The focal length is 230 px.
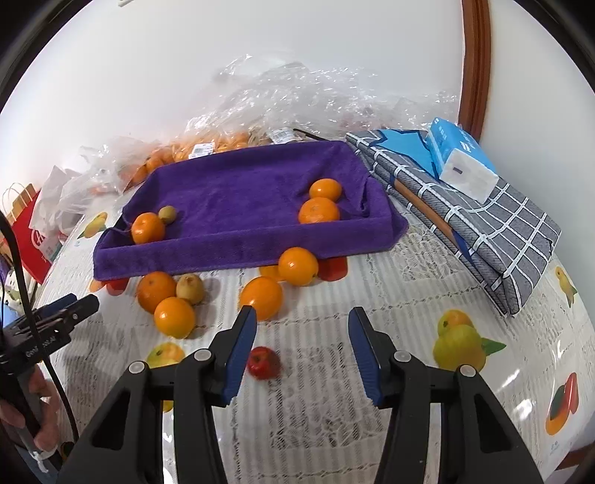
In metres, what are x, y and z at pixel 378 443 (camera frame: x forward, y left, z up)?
(0.097, -0.051, -0.128)

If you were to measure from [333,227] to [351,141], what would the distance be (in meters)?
0.196

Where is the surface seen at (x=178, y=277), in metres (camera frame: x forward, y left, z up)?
(0.210, 0.122, -0.035)

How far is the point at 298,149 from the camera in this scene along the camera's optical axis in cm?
34.1

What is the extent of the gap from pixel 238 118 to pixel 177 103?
17.1 centimetres

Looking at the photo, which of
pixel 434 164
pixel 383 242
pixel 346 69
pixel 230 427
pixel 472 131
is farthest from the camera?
pixel 472 131

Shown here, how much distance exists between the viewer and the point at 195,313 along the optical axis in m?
0.182

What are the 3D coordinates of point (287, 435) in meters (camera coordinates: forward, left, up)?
(0.108, 0.007, -0.123)

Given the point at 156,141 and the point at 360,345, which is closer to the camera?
the point at 360,345

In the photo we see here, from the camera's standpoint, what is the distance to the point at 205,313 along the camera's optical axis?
18.2 centimetres

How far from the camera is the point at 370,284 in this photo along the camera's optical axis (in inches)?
7.58

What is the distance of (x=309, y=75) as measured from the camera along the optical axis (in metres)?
0.388

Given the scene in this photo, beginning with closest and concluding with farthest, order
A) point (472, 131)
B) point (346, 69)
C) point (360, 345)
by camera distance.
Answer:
point (360, 345) < point (346, 69) < point (472, 131)

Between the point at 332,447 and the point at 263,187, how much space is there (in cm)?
29.9

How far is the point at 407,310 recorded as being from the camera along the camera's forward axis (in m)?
0.170

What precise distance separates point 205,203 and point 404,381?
300 millimetres

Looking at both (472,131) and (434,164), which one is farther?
(472,131)

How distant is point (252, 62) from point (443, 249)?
49.4 cm

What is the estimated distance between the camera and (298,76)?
0.388 metres

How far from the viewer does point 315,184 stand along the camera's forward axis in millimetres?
257

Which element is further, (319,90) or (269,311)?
(319,90)

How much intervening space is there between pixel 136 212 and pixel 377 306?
328 millimetres

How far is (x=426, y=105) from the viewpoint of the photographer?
0.419 m
